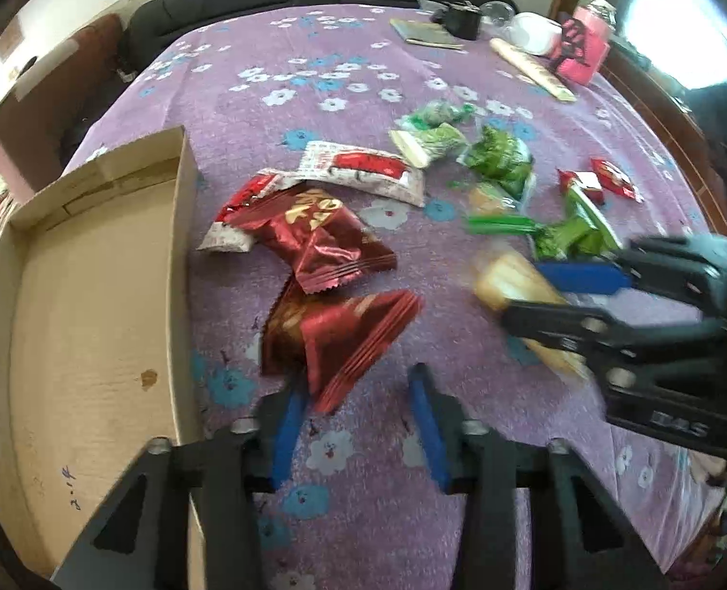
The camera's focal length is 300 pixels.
Distance between the dark red foil packet located at 342,337 and the spot at pixel 603,208 please
[inches]
Answer:
about 9.5 in
Find the distance between the dark red foil packet located at 342,337 and the camera. [inches]
Answer:
about 4.0 in
What's the distance between the purple flowered cloth located at 313,77 and the long stick-shaped packet located at 530,72? [inches]
Answer:
about 11.1 in
Which of the spot at pixel 255,234 and the purple flowered cloth located at 313,77 is at the front, depth-wise?
Answer:
the spot at pixel 255,234
Find the depth of the spot at pixel 534,83. [inches]
Answer:
about 10.2 in
Checking: how far is the spot at pixel 266,317 from the spot at pixel 255,234? [inches]
Answer:
about 1.5 in
what is distance of the long stick-shaped packet located at 530,72 to the camera
[inches]
Answer:
about 10.1 in
